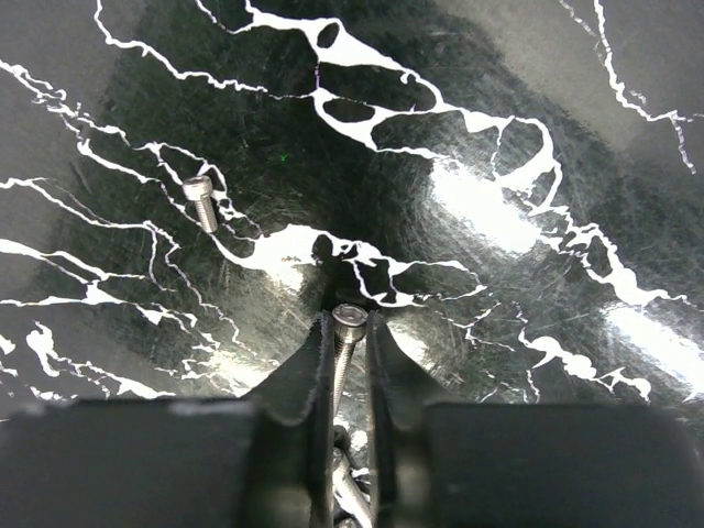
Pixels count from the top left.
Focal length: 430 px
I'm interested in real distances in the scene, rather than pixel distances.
pixel x=172, y=24 / pixel x=56, y=288 distance	3.9 in.
sensor-to-pixel x=172, y=24 distance	4.5 in.
pixel x=470, y=124 vs pixel x=153, y=420 nearer camera	Pixel x=153, y=420.
lens-to-pixel x=140, y=190 distance	5.3 in.
pixel x=92, y=248 z-depth	5.7 in.
measured depth of pixel x=56, y=288	5.9 in.
viewer distance to pixel x=589, y=267	5.5 in.
